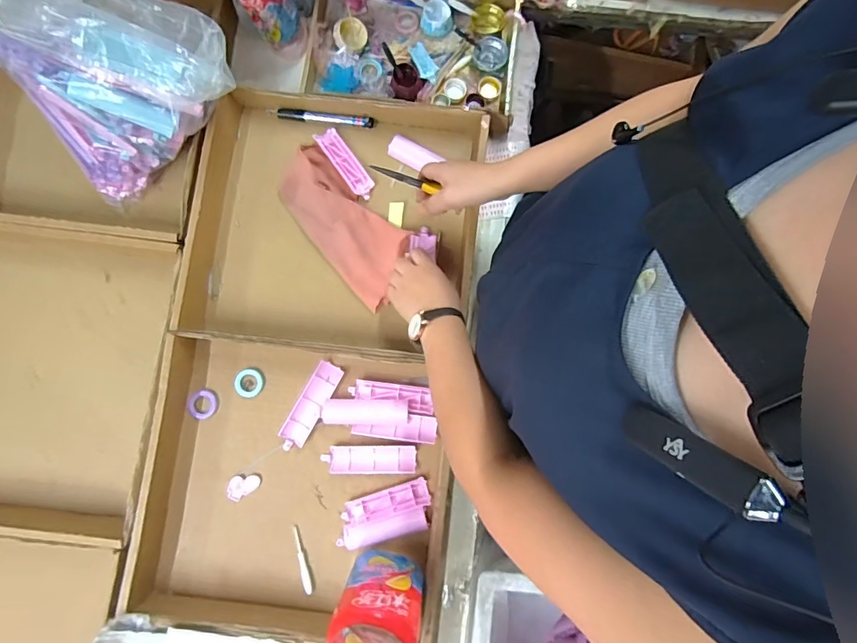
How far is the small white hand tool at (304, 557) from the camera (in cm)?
60.4
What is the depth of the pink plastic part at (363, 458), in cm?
61.2
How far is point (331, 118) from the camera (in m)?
0.662
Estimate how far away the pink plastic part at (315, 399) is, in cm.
62.4
